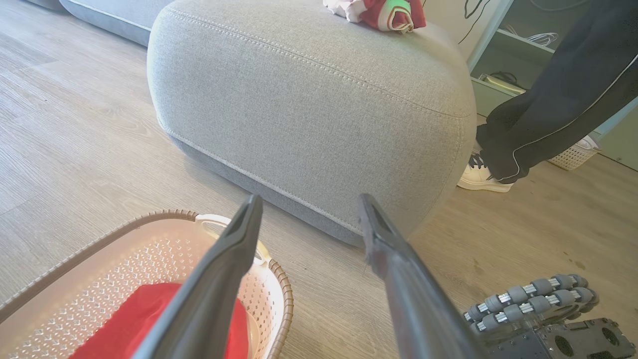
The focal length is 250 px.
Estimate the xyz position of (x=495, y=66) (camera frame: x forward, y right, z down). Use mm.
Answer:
(1384, 1033, -613)

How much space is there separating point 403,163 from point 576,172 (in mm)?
1465

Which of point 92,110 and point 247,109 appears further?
point 92,110

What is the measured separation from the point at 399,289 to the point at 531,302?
0.387 meters

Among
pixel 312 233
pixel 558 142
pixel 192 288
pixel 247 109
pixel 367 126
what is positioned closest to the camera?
pixel 192 288

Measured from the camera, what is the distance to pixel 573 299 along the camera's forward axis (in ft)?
0.989

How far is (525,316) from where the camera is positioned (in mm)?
313

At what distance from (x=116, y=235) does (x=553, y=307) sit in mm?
557

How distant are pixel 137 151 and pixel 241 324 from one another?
479mm

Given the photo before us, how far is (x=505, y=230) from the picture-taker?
27.95 inches

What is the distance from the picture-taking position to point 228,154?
0.445m

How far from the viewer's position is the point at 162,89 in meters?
0.427

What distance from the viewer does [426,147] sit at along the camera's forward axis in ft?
1.014

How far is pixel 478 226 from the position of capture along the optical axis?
2.287 ft

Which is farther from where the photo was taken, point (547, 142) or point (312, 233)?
point (547, 142)

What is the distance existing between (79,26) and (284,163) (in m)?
1.322

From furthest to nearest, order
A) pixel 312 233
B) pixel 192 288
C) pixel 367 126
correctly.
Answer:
pixel 312 233 → pixel 367 126 → pixel 192 288

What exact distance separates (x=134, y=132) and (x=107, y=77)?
341 mm

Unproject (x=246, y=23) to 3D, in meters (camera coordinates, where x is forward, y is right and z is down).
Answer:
(0.350, -0.102, -0.216)

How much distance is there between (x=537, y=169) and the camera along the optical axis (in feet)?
3.554

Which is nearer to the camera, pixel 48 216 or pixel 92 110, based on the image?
pixel 48 216

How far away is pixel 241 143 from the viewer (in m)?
0.415

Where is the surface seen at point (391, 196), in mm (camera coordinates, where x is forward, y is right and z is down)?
(349, 106, 35)
